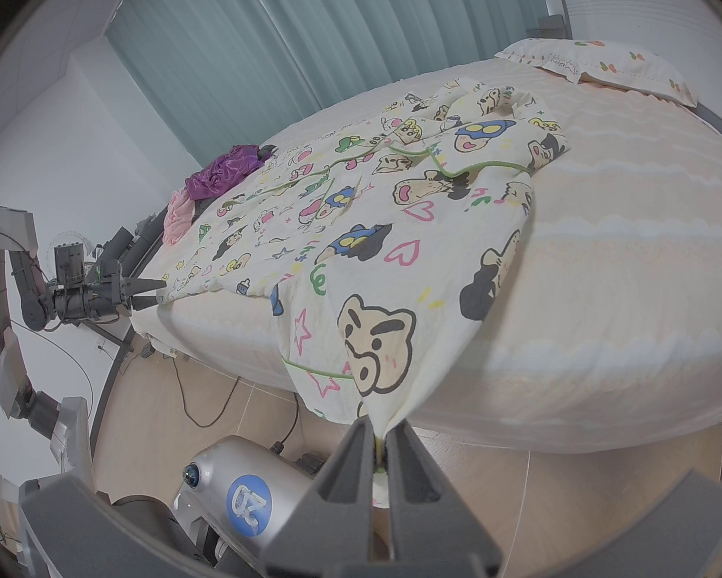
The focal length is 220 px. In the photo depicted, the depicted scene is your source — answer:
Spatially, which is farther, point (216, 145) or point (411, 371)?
point (216, 145)

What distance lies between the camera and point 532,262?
0.101 m

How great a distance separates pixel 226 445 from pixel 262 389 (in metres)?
0.358

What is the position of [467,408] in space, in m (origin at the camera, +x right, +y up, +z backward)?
(0.070, -0.079, -0.127)

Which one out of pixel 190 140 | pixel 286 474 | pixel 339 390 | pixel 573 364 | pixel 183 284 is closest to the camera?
pixel 573 364

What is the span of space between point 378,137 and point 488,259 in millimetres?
302

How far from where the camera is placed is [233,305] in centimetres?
20.8

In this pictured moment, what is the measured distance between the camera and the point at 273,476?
25.9 centimetres

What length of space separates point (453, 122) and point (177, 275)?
0.529m

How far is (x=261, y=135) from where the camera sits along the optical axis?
1.684 m

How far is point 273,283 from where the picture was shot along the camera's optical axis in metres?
0.165

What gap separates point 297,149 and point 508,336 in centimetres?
57.0

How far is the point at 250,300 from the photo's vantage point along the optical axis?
19.1 centimetres

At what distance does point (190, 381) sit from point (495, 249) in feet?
4.042

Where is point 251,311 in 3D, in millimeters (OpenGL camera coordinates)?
(-98, -19, -189)

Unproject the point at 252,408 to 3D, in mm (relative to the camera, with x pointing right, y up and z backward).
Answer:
(-357, -380, -628)

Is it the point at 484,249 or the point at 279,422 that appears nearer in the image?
the point at 484,249

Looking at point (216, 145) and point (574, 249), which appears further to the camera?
point (216, 145)

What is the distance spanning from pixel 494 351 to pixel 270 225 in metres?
0.261

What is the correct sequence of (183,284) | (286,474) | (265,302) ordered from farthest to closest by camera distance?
1. (183,284)
2. (286,474)
3. (265,302)

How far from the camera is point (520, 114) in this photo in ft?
0.553

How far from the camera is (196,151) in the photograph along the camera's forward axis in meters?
1.901

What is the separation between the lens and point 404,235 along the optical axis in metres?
0.124
